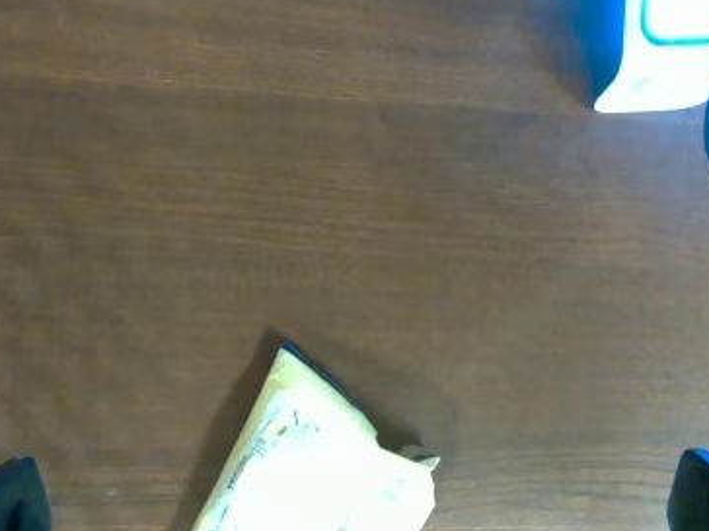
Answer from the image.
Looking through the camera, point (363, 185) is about 0.426 meters away.
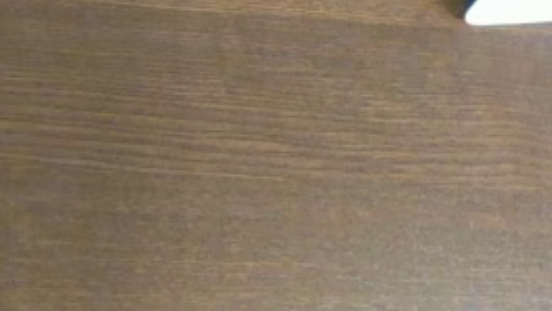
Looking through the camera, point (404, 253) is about 0.439 meters away.
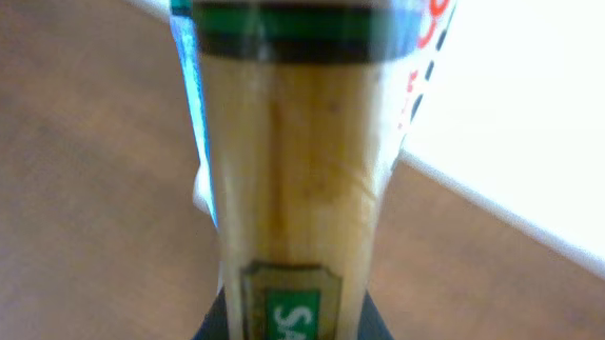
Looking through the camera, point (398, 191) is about 0.347 meters away.
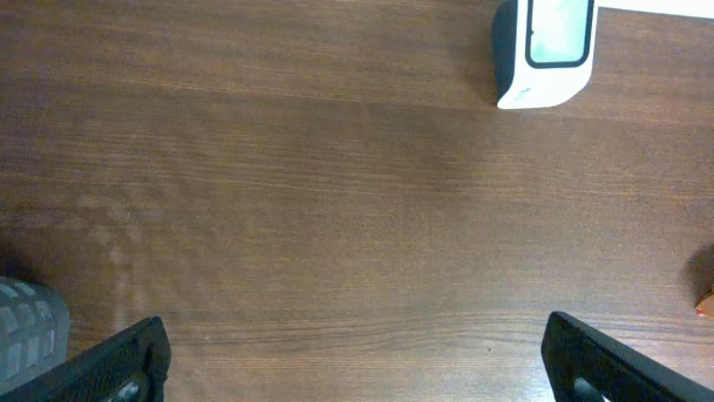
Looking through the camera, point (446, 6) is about 0.453 meters away.
